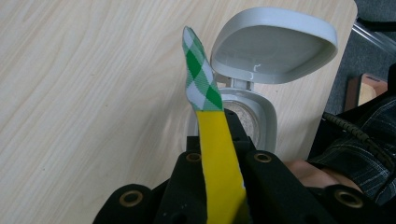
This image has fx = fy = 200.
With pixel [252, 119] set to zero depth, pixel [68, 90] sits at 4.7 cm.
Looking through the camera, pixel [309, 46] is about 13.6 cm away.
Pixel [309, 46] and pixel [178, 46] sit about 18.6 cm from each other.
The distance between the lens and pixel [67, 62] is 25.4 cm.
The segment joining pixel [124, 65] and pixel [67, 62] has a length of 6.9 cm.
